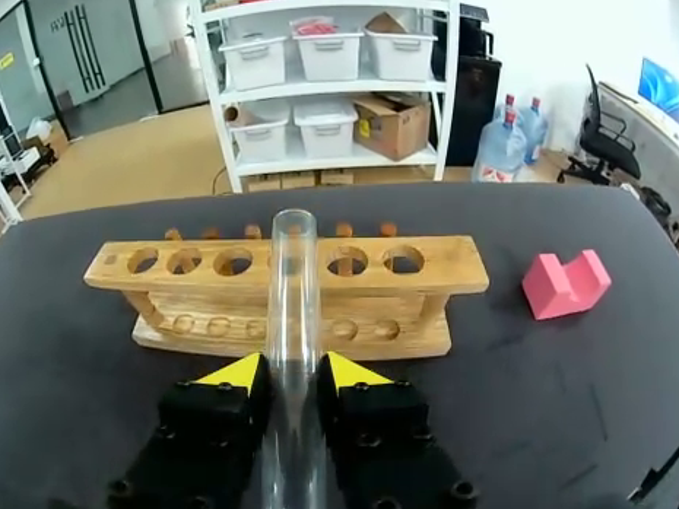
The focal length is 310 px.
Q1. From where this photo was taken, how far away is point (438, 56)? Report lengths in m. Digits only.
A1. 1.346

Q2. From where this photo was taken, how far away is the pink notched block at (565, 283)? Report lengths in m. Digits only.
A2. 0.201

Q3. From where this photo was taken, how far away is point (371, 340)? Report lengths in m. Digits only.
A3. 0.203

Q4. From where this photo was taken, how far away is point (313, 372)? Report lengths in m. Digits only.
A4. 0.104

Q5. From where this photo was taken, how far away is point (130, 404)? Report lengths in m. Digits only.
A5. 0.170

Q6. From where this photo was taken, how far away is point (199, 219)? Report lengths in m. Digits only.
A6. 0.313

